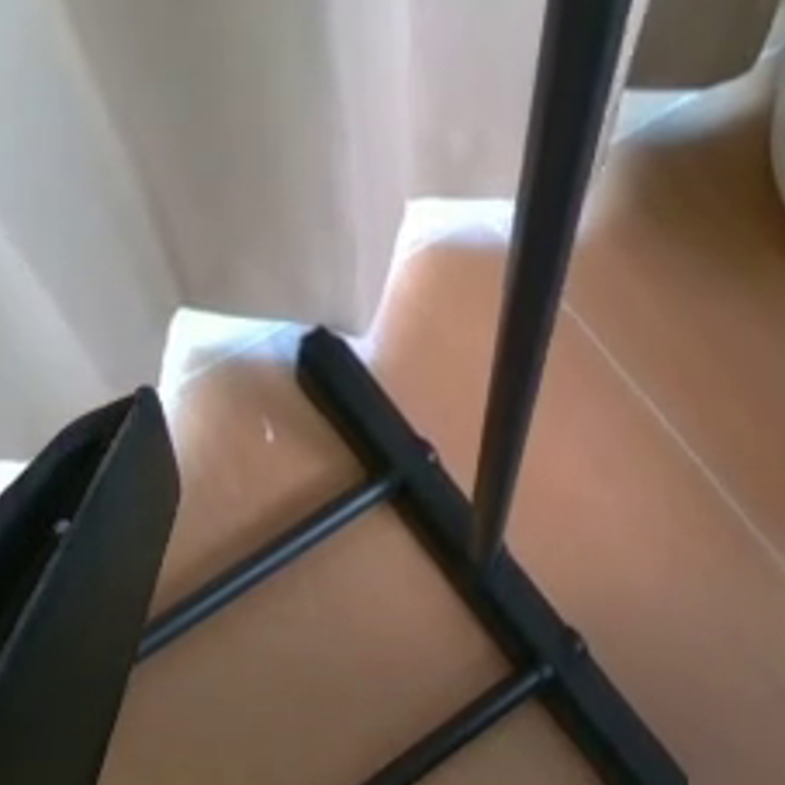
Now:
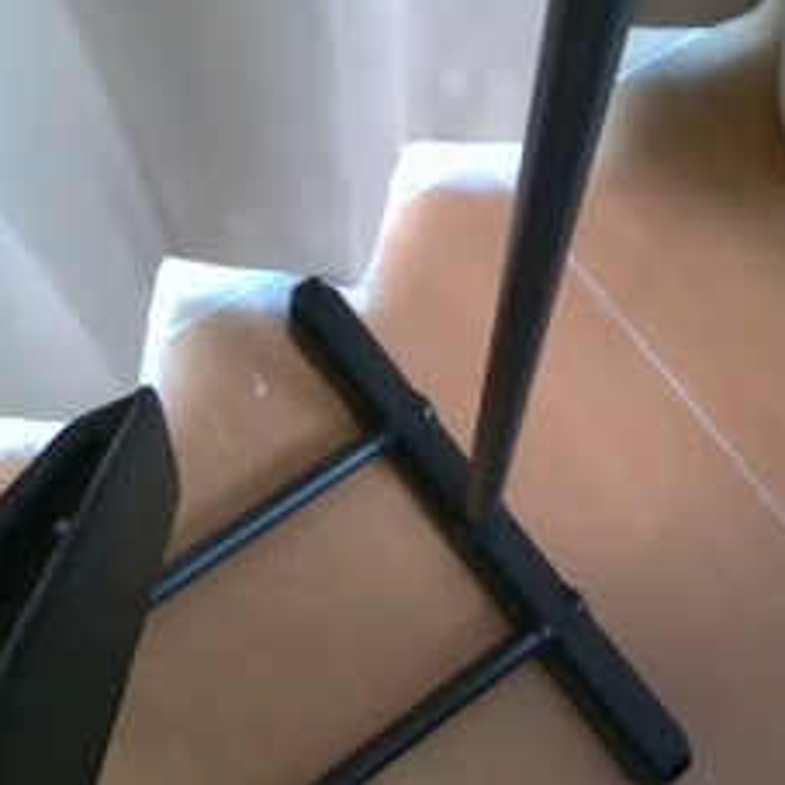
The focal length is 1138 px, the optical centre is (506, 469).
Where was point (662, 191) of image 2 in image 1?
[661, 250]
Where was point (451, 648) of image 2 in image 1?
[453, 687]
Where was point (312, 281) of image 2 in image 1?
[320, 331]
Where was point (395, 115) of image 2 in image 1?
[401, 171]
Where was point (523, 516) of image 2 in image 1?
[524, 558]
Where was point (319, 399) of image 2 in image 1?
[326, 444]
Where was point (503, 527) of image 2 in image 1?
[504, 568]
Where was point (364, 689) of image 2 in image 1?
[367, 728]
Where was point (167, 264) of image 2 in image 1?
[180, 314]
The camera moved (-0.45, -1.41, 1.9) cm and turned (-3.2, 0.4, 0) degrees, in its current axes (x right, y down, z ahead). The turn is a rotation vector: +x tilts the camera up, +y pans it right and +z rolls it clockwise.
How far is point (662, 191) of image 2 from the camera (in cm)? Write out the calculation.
Match in image 1: (661, 250)
Lens distortion: small
Corrected for the turn = (661, 250) rotated by (3.2, -0.4, 0) degrees = (655, 184)
Parallax in x = 655 − 662 = -7 px, too small to triangulate
Depth by eye ≈ 85.7 cm
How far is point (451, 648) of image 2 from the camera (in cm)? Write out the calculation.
Match in image 1: (453, 687)
Lens distortion: small
Corrected for the turn = (453, 687) rotated by (3.2, -0.4, 0) degrees = (446, 622)
Parallax in y = 622 − 648 = -26 px
Pixels from centre = 622 − 469 = 153 px
Depth = (focal length × move down − pixels from centre × move ahead) ÷ parallax = (1138 × (-1.41) − 153 × 1.9) ÷ (-26) = (-1604.58 − 290.7) ÷ (-26) = -1895.28 ÷ (-26) = 72.9 cm
